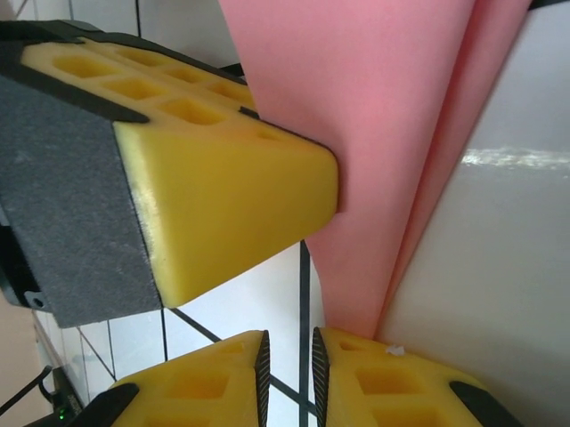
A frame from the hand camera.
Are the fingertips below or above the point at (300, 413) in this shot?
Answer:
Above
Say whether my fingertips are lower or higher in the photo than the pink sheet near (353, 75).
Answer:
Lower
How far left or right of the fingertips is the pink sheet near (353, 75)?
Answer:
Right by 0.011m
